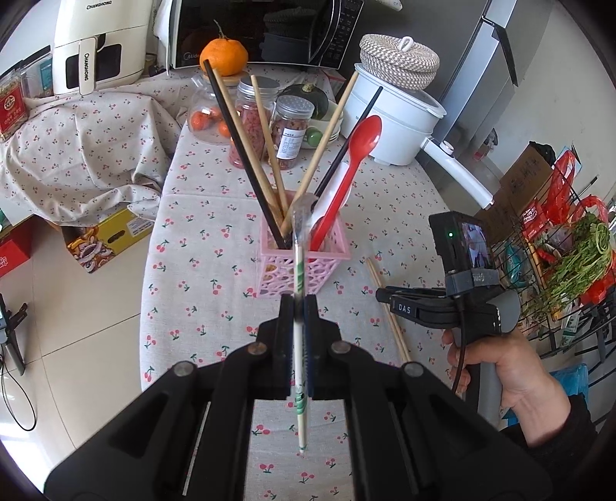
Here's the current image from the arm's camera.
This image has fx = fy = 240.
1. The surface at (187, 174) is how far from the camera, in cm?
33.6 centimeters
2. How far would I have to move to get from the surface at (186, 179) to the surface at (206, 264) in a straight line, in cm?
15.3 centimeters
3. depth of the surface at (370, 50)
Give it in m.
0.315 meters
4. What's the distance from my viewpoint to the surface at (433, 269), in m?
0.359 meters
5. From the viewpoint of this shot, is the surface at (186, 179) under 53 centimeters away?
yes
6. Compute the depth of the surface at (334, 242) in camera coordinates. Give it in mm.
223 millimeters
